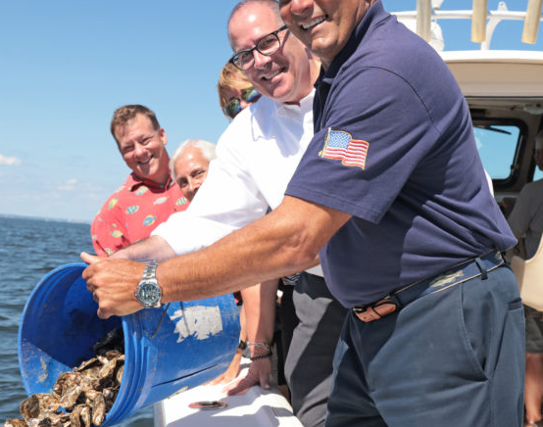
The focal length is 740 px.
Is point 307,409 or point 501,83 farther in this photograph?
point 501,83

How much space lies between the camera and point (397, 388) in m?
2.08

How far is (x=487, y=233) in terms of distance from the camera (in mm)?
2036

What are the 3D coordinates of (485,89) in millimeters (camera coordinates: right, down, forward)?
(1416, -827, 4948)

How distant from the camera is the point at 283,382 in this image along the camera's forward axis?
3852 millimetres

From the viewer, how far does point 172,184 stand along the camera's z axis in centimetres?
456

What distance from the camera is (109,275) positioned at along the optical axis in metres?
2.00

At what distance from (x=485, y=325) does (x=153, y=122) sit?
289 centimetres

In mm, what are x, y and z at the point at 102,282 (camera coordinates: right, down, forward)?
(-462, 188, 2008)

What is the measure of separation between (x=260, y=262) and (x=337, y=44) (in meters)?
0.68

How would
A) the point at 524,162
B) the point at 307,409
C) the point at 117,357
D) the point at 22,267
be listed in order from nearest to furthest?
the point at 117,357, the point at 307,409, the point at 524,162, the point at 22,267

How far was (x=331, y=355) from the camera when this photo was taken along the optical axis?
3.00m

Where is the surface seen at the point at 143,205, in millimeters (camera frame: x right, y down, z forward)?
(-769, -52, 4401)

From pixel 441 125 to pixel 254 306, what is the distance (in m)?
1.61

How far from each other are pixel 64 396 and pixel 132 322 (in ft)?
1.71

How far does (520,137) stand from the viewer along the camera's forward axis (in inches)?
278

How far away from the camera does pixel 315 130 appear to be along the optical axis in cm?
236

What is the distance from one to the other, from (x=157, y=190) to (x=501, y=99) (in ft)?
8.19

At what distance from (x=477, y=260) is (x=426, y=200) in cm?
23

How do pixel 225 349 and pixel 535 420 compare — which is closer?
pixel 225 349

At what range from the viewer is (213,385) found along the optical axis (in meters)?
3.37

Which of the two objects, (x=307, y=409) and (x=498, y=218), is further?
(x=307, y=409)

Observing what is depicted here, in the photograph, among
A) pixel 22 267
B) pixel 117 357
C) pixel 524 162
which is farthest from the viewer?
pixel 22 267
